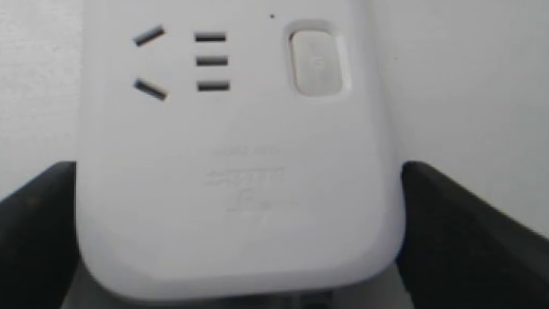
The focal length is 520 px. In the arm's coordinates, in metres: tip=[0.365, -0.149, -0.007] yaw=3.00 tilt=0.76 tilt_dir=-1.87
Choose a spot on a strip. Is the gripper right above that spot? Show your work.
Strip: at (230, 116)
Going straight down, the gripper lands at: (245, 220)
Error right in the image ≈ -0.005 m
Error up in the image ≈ 0.021 m
Image right, in the arm's axes = (cos(yaw), sin(yaw)) = (cos(3.00), sin(3.00)) = (-0.990, 0.141)
Image up, in the arm's axes = (-sin(yaw), cos(yaw)) = (-0.141, -0.990)
Move = error right * image right + error up * image up = -0.005 * (-0.990, 0.141) + 0.021 * (-0.141, -0.990) = (0.002, -0.021) m
Target = tip + move = (0.365, -0.149) + (0.002, -0.021) = (0.367, -0.170) m
Distance to move = sqrt(0.002^2 + (-0.021)^2) = 0.021 m
Lined up (within 0.02 m)? 0.021 >= 0.02, so no
